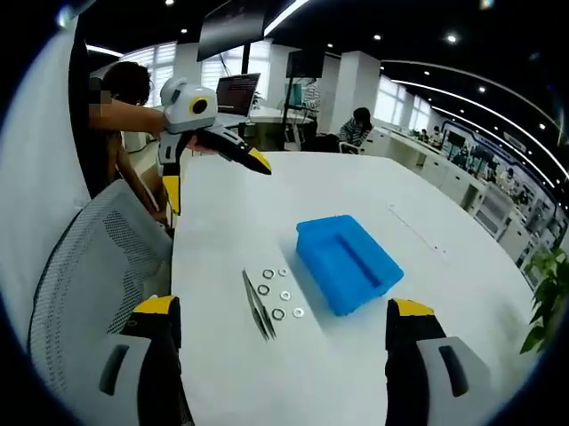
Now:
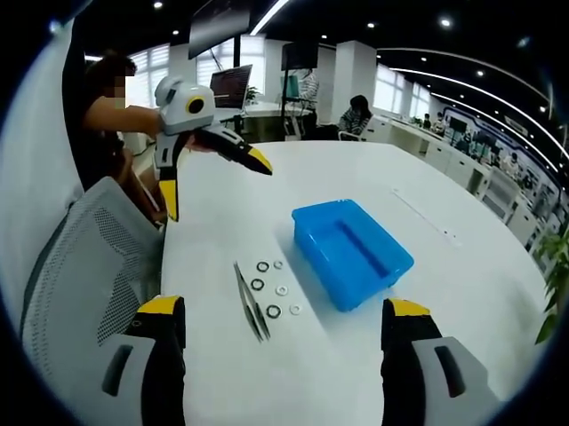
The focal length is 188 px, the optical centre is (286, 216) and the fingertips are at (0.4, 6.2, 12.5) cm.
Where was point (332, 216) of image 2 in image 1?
[332, 229]
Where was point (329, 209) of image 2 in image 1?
[329, 223]
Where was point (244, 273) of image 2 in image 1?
[251, 279]
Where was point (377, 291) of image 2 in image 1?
[370, 299]
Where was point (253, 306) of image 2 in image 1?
[260, 309]
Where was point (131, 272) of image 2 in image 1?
[137, 274]
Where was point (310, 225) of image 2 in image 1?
[312, 238]
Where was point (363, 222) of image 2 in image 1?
[359, 236]
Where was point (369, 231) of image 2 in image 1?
[365, 245]
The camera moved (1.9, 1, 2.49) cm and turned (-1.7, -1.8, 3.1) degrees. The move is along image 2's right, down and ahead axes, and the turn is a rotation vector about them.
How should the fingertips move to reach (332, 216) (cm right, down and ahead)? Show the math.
In image 1: (332, 229)
Lens distortion: small
With the camera's turn undone = (332, 229) rotated by (1.7, 1.8, -3.1) degrees = (339, 221)
Disparity in x = 339 − 332 = 7 px, too small to triangulate
Depth ≈ 33.3 cm
Right of the camera ≈ 8.4 cm
Down from the camera ≈ 0.0 cm
Offset = (right, down, depth) − fingertips = (8.4, 0.0, 33.3) − (0.4, 6.2, 12.5) = (8.0, -6.2, 20.8) cm
Between the fingers? no
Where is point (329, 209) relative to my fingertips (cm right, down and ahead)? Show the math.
In image 1: (329, 223)
Lens distortion: small
With the camera's turn undone = (329, 223) rotated by (1.7, 1.8, -3.1) degrees = (335, 215)
Disparity in x = 335 − 329 = 6 px, too small to triangulate
Depth ≈ 32.1 cm
Right of the camera ≈ 7.5 cm
Down from the camera ≈ -1.1 cm
Offset = (right, down, depth) − fingertips = (7.5, -1.1, 32.1) − (0.4, 6.2, 12.5) = (7.1, -7.3, 19.6) cm
Between the fingers? no
